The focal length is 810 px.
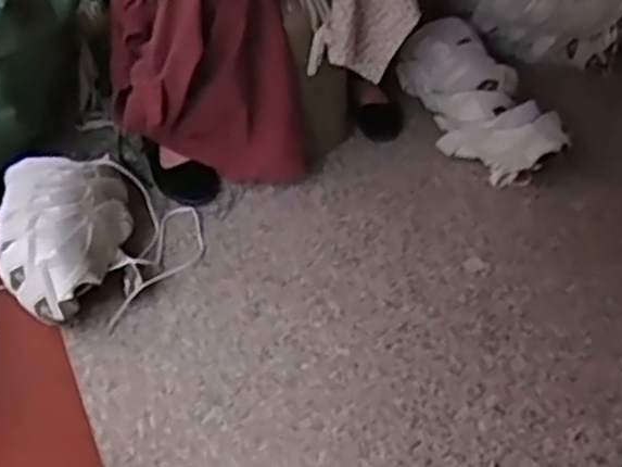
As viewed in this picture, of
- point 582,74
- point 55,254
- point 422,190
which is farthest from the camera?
point 582,74

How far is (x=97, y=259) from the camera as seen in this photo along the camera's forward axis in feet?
3.979

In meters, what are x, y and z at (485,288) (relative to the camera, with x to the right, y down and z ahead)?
(0.271, 0.085, 1.244)

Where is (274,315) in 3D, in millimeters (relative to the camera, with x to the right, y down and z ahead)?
(-55, 122, 1207)

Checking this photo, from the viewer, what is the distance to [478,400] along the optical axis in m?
1.075

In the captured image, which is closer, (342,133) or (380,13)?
(380,13)

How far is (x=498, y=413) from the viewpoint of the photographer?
1057 millimetres

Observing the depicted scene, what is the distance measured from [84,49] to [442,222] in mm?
797

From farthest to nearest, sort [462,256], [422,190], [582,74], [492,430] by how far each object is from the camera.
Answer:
[582,74] > [422,190] > [462,256] > [492,430]

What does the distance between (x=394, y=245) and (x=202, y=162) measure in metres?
0.379

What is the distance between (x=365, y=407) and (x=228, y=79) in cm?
58.1

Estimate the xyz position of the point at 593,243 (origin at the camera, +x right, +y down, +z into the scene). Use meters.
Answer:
(0.469, 0.017, 1.326)

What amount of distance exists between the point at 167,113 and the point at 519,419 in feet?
2.400

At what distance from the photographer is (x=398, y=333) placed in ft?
3.840

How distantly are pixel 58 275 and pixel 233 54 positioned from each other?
442 millimetres

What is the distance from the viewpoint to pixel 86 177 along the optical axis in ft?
4.200

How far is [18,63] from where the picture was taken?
1.284 m

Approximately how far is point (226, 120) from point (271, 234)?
0.213 meters

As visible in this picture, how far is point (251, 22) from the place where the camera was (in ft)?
4.257

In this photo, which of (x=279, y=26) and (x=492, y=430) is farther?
(x=279, y=26)

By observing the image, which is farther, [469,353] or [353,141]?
[353,141]

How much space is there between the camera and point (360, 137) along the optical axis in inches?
61.36

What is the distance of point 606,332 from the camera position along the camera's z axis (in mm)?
1139
